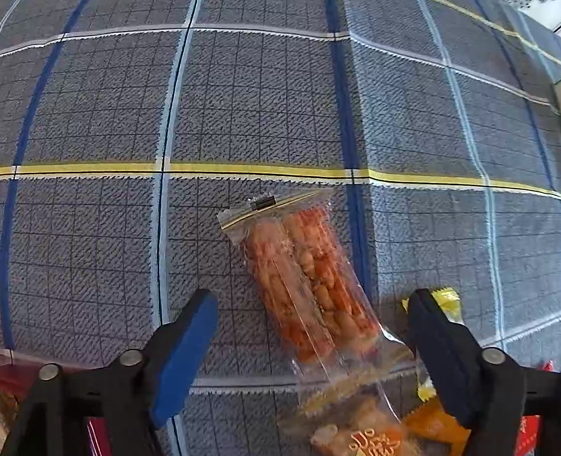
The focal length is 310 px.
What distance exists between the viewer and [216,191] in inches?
6.34

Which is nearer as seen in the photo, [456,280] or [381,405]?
[381,405]

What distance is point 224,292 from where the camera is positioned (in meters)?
0.152

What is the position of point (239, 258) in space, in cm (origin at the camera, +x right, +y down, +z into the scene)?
(-2.0, 1.5, 15.7)

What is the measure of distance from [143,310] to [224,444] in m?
0.081

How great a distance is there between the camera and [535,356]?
170mm

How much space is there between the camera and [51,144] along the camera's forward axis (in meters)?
0.151

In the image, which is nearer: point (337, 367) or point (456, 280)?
point (337, 367)

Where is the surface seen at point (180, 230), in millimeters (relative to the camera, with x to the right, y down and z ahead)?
(-51, 2, 155)

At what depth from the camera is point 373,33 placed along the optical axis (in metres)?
0.203

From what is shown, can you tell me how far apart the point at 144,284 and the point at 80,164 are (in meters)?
0.079

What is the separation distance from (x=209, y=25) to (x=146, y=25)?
0.048m

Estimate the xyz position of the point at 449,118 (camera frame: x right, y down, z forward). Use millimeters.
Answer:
(123, -81, 197)

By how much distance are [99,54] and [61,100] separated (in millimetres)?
42

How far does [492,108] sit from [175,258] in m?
0.268

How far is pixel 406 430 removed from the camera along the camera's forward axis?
133 mm

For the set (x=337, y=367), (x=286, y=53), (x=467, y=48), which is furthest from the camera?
(x=467, y=48)

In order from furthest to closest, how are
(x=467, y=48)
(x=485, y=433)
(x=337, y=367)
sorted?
1. (x=467, y=48)
2. (x=337, y=367)
3. (x=485, y=433)

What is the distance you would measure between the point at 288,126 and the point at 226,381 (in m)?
0.143

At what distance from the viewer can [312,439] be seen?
5.12 inches

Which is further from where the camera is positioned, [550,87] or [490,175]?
[550,87]

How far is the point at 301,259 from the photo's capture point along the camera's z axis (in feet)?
0.463

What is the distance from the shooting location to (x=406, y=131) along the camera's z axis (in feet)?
0.614
